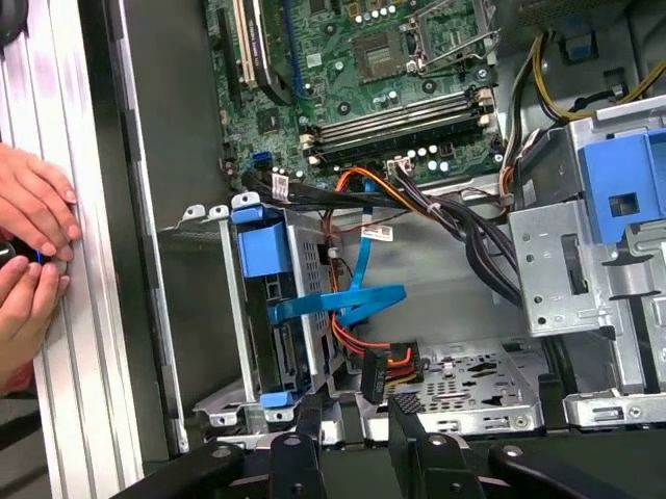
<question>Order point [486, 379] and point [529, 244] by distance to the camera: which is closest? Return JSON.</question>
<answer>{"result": "point [529, 244]"}</answer>
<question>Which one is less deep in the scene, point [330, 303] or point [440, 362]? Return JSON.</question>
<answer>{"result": "point [330, 303]"}</answer>
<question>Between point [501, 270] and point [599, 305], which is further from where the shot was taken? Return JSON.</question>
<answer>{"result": "point [501, 270]"}</answer>
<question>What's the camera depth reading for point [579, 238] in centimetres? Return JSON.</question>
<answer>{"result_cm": 19.2}</answer>
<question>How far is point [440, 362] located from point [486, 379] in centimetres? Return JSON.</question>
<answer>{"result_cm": 6.8}</answer>
